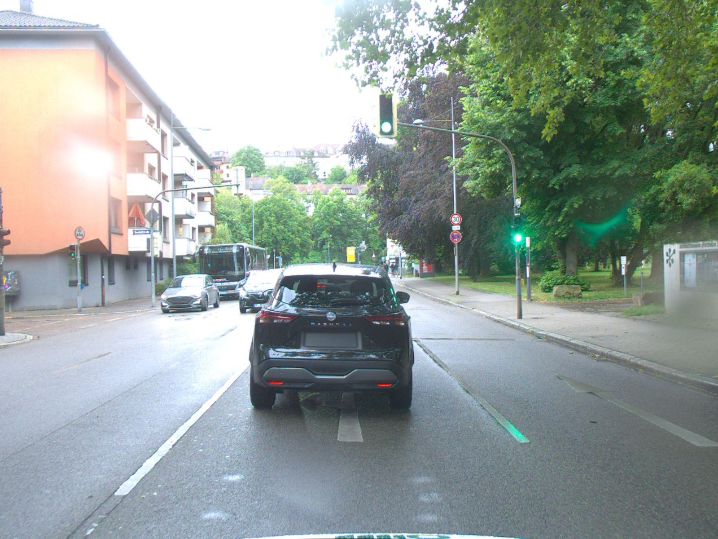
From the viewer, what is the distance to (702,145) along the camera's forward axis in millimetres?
28928

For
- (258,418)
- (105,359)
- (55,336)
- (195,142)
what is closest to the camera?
(258,418)

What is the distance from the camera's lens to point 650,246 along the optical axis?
106ft

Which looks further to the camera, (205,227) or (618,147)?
(205,227)

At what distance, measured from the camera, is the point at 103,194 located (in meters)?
33.1

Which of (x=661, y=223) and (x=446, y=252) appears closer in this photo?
(x=661, y=223)

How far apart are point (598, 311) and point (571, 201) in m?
9.60

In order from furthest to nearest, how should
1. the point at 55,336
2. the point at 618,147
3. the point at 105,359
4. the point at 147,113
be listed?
the point at 147,113, the point at 618,147, the point at 55,336, the point at 105,359

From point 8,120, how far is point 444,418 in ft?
100

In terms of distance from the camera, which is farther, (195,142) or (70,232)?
(195,142)

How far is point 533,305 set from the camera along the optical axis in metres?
27.6

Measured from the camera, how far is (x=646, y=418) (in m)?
7.73

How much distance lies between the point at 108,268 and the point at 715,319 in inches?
1081

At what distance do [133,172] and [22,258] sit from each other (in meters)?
10.8

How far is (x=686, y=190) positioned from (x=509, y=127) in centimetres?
747

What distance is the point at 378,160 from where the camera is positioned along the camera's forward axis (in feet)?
202

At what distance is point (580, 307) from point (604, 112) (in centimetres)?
1045

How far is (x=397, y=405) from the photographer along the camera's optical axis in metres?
7.47

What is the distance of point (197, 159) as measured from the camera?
64.0 m

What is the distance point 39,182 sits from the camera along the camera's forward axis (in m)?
32.2

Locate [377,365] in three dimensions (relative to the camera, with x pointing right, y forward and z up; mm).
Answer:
(188, 7380, -928)

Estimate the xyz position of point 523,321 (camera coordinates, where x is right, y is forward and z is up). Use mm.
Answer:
(4792, 21113, -1443)

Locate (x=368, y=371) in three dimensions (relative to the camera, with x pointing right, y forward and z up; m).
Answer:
(0.09, 7.41, -0.99)
